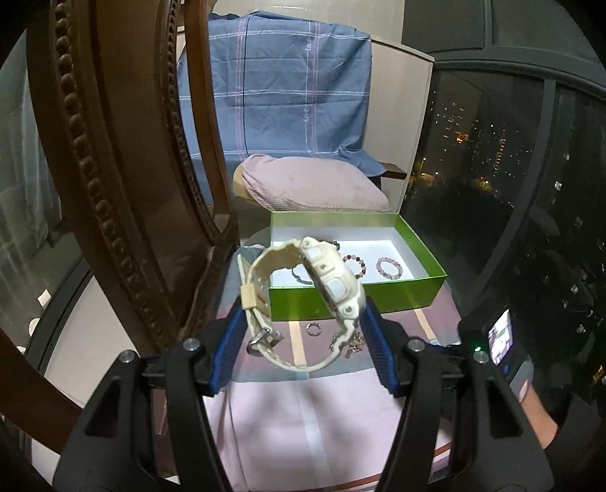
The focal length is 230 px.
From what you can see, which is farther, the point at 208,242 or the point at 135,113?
the point at 208,242

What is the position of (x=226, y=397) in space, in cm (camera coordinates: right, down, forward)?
(-8.7, 17.8, 21.1)

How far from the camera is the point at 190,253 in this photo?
0.234 meters

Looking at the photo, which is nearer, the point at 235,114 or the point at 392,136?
the point at 235,114

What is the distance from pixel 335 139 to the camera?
3.376 ft

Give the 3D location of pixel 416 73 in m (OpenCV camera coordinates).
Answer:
(0.603, -0.883, 0.885)

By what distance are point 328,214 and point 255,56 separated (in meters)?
0.864

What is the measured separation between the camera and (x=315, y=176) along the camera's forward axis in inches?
24.23

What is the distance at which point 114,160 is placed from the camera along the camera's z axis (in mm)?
111

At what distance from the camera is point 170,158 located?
0.645ft

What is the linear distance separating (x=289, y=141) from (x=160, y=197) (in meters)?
0.923

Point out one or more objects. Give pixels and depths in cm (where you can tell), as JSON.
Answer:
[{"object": "cream watch", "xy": [322, 287]}, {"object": "green box", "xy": [413, 295], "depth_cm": 32.7}]

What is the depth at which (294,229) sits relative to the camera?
0.472 meters

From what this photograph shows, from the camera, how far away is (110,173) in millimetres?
108

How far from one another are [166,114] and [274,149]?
2.781ft

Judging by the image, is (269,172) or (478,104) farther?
(478,104)

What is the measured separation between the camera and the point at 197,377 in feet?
0.205

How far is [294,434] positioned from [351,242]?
15.39 inches
